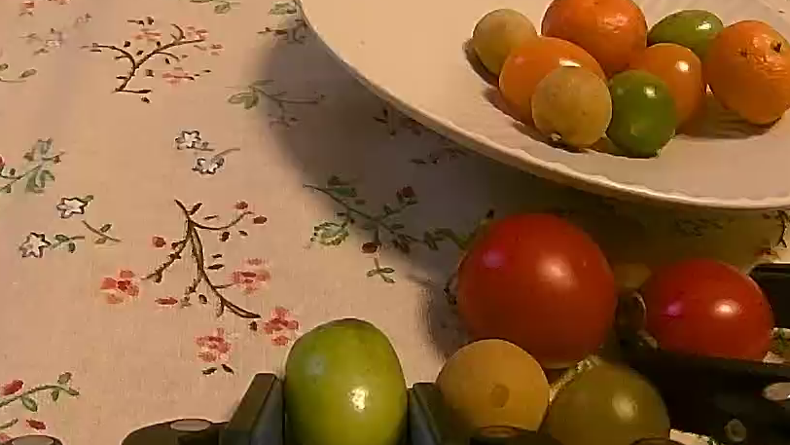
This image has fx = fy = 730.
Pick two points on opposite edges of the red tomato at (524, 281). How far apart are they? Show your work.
Actual size ≈ 3.9 cm
Edge pixels: (463, 259), (614, 313)
Size in pixels = √((614 − 463)² + (313 − 259)²) = 160 px
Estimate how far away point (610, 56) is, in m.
0.242
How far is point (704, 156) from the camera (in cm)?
21.8
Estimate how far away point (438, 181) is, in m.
0.228
